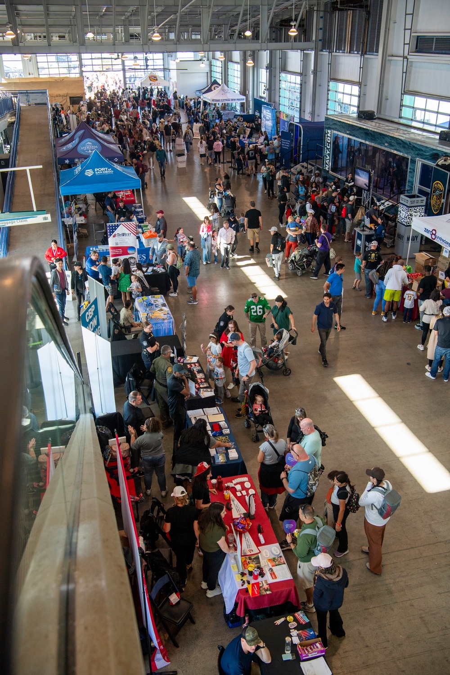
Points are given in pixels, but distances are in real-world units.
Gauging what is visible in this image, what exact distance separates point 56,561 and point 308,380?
8.30 meters

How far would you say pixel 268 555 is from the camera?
526 cm

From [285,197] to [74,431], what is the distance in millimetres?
14626

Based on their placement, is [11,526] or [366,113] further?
[366,113]

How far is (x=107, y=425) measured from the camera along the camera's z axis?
681 cm

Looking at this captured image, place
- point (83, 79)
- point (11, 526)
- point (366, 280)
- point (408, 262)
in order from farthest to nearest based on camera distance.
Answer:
1. point (83, 79)
2. point (408, 262)
3. point (366, 280)
4. point (11, 526)

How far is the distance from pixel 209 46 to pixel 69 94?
18744 mm

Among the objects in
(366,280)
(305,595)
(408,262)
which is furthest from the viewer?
(408,262)

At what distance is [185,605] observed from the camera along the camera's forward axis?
5.05 meters

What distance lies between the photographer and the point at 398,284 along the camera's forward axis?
1081cm

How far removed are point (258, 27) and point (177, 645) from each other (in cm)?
4134

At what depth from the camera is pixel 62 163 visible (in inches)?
635

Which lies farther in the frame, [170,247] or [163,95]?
[163,95]

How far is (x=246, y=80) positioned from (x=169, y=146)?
1507 centimetres

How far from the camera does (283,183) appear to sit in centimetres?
1866

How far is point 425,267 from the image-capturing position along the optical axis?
1038cm

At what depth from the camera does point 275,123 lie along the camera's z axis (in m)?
25.9

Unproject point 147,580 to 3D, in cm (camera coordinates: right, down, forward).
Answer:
(-76, 238, 537)

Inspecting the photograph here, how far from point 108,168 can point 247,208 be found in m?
6.14

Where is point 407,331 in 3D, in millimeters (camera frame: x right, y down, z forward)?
(3637, -112, 10930)

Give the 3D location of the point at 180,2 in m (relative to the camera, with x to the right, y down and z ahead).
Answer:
(-1.81, -13.57, 22.22)

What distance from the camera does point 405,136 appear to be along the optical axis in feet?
51.9

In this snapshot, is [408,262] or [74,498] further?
[408,262]
